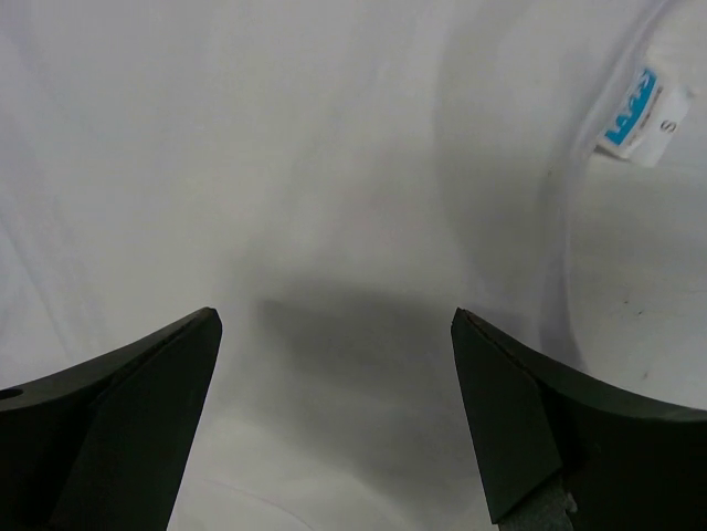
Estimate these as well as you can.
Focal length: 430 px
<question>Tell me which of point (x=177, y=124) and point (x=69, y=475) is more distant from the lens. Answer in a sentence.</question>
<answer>Depth comparison of point (x=177, y=124) and point (x=69, y=475): the farther is point (x=177, y=124).</answer>
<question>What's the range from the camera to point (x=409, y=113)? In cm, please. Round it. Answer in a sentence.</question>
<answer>Point (x=409, y=113) has a depth from the camera of 15cm.</answer>
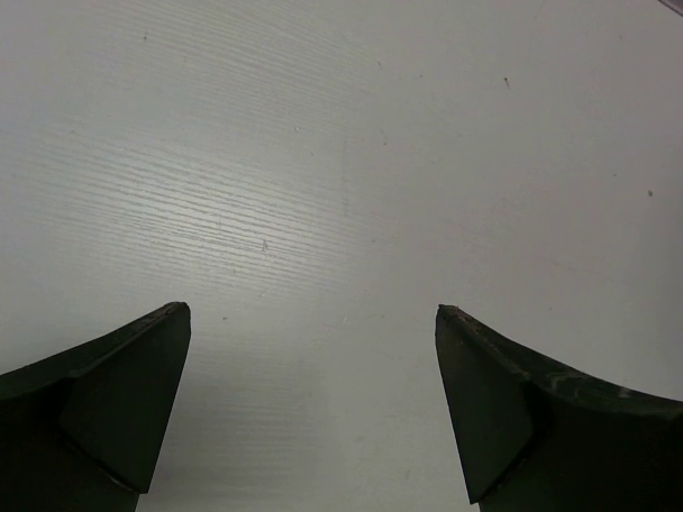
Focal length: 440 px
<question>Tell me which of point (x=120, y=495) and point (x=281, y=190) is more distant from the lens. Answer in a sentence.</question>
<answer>Depth comparison of point (x=120, y=495) and point (x=281, y=190): the farther is point (x=281, y=190).</answer>
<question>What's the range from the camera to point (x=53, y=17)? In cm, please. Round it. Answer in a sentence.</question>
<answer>Point (x=53, y=17) has a depth from the camera of 24cm.</answer>
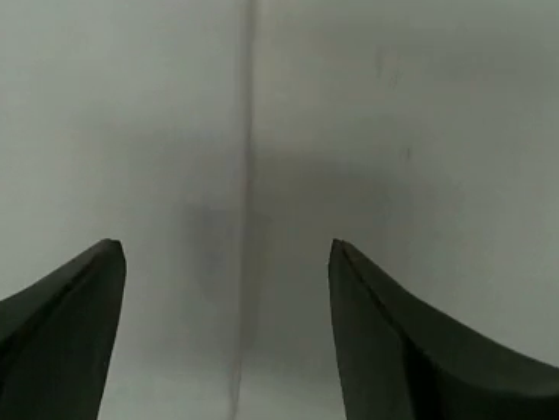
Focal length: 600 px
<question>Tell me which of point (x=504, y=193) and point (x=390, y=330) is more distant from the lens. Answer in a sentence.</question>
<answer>Depth comparison of point (x=504, y=193) and point (x=390, y=330): the farther is point (x=504, y=193).</answer>
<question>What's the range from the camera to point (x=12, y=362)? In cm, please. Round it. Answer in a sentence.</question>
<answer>Point (x=12, y=362) has a depth from the camera of 8cm.</answer>
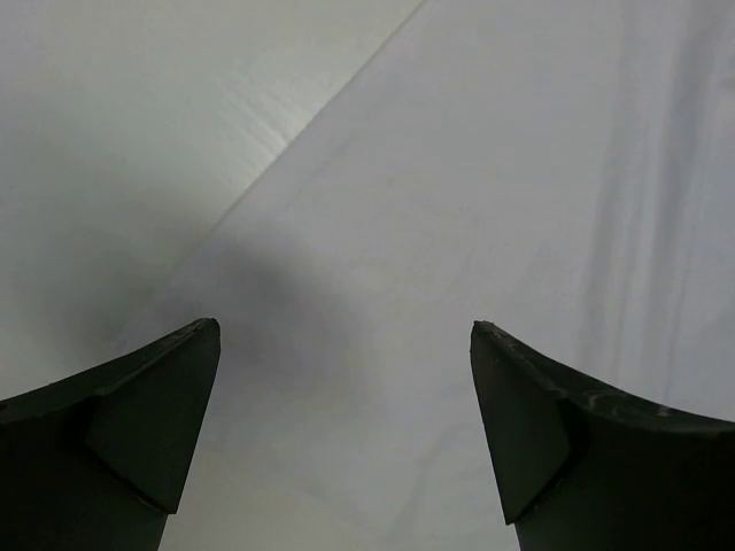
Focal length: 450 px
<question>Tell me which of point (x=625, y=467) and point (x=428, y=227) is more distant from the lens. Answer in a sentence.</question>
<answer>Depth comparison of point (x=625, y=467) and point (x=428, y=227): the farther is point (x=428, y=227).</answer>
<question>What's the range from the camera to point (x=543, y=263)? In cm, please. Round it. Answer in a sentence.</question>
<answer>Point (x=543, y=263) has a depth from the camera of 29cm.</answer>
